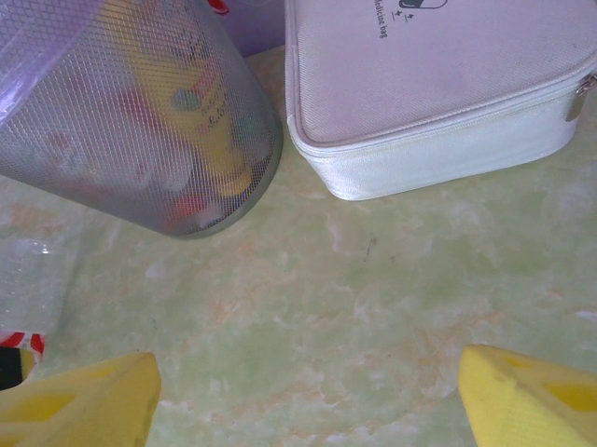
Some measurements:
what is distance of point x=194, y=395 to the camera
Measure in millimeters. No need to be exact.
349 mm
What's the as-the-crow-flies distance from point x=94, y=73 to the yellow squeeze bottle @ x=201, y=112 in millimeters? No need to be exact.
82 mm
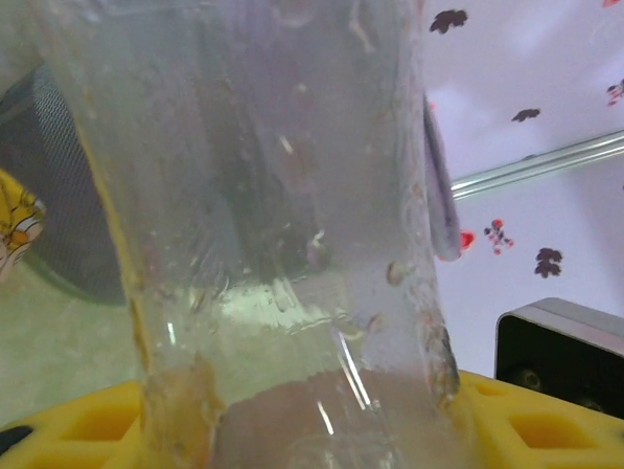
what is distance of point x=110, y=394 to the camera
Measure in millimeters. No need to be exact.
76 mm
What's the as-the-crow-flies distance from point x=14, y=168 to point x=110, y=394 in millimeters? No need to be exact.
258 mm
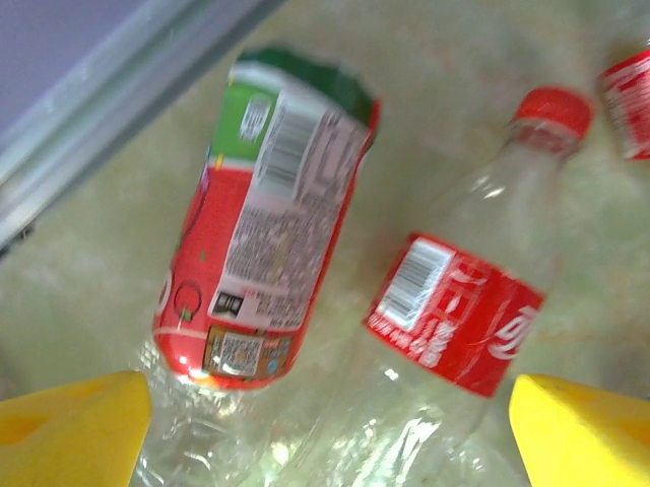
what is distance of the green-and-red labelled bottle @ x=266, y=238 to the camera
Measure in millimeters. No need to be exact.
138 mm
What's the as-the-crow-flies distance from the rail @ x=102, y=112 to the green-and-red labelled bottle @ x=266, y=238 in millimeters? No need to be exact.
123 mm
